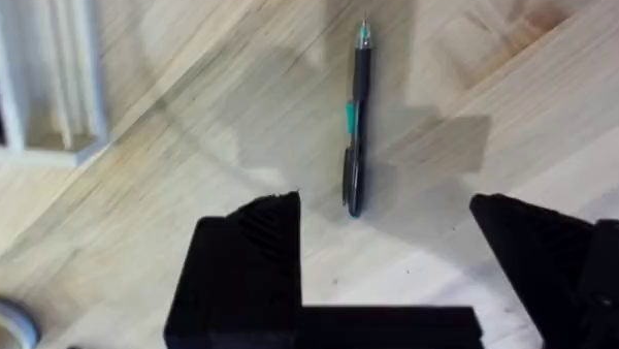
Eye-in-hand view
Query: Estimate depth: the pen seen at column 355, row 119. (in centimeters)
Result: Estimated at 27 centimeters.
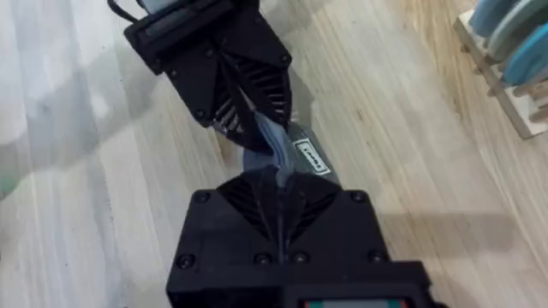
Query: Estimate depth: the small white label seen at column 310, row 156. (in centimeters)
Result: Estimated at 26 centimeters.
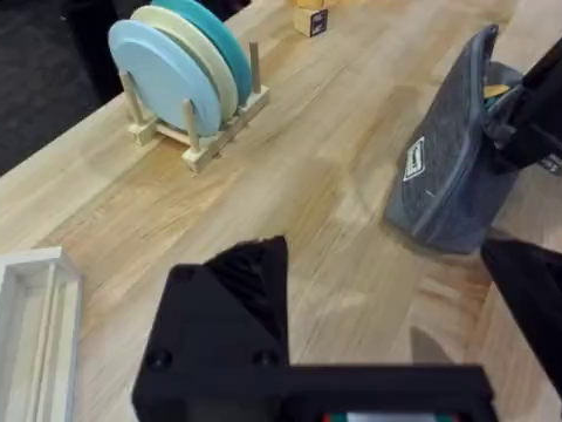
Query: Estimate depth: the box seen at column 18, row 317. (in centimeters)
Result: Estimated at 29 centimeters.
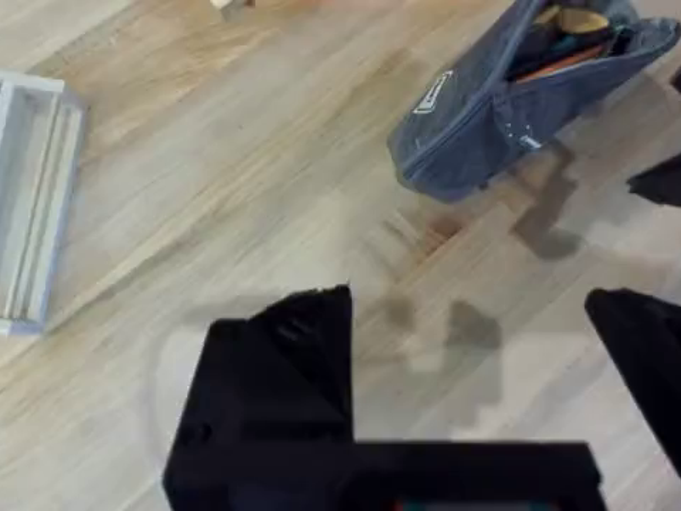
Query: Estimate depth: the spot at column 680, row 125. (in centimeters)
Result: Estimated at 44 centimeters.
